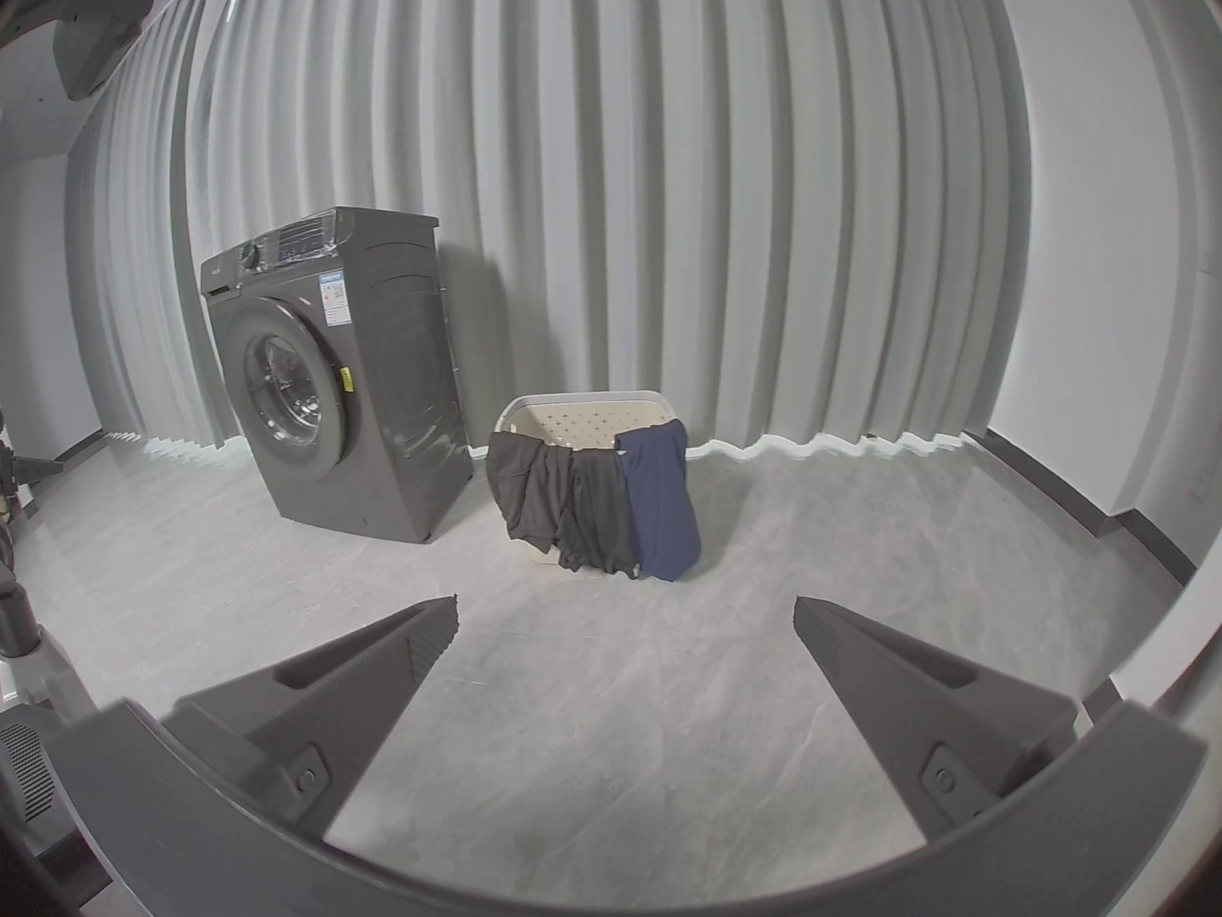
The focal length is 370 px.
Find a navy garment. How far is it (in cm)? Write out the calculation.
Position in the image: (666, 532)
Edges: (630, 507), (689, 496)
Apparent span = sqrt((689 - 630)^2 + (507 - 496)^2) = 60 px
Physical span ≈ 11.9 cm
Distance from the camera = focal length * physical span / apparent span = 370 * 11.9 / 60 = 73.4 cm
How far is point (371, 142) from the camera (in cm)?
96.0
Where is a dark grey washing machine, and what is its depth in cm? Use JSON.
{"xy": [329, 326], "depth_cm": 64.5}
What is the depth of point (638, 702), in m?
0.54
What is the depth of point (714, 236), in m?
1.04
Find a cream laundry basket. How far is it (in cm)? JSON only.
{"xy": [577, 420], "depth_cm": 95.7}
